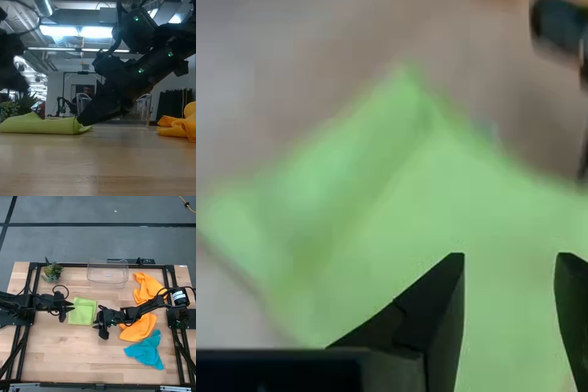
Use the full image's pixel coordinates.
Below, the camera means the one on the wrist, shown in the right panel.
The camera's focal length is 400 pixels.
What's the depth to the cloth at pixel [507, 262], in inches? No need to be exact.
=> 8 in.
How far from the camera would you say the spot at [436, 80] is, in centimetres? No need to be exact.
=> 28 cm.
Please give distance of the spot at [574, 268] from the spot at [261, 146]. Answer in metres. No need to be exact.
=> 0.18 m.
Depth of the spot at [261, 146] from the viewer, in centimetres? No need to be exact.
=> 22 cm.
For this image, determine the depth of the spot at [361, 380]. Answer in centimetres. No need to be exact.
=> 4 cm.
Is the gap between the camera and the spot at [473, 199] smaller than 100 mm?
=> No.
